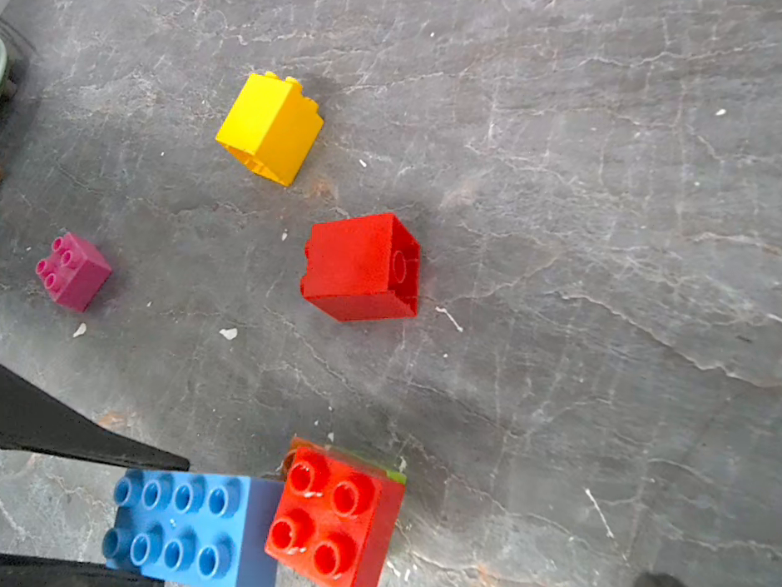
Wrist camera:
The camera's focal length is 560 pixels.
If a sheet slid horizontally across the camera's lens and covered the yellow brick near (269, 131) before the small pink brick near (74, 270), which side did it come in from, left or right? right
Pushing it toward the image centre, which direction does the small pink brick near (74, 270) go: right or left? right
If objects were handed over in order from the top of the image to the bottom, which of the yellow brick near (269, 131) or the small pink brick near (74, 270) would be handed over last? the small pink brick
